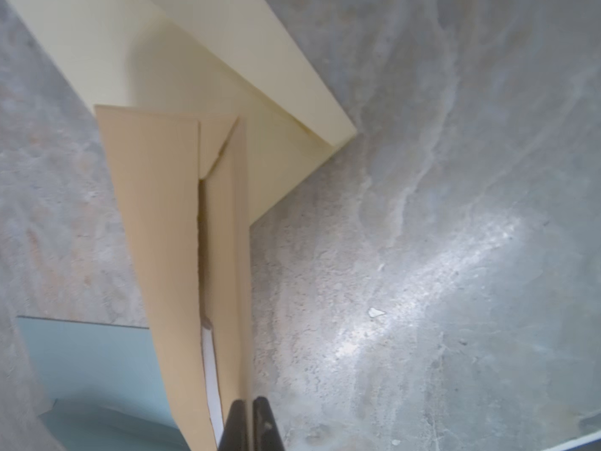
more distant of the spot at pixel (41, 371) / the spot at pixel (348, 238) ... The spot at pixel (41, 371).
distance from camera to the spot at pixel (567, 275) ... 138 mm.
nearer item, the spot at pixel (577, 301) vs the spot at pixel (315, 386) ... The spot at pixel (577, 301).
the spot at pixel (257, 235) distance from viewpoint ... 162 mm.
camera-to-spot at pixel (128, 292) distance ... 196 mm.
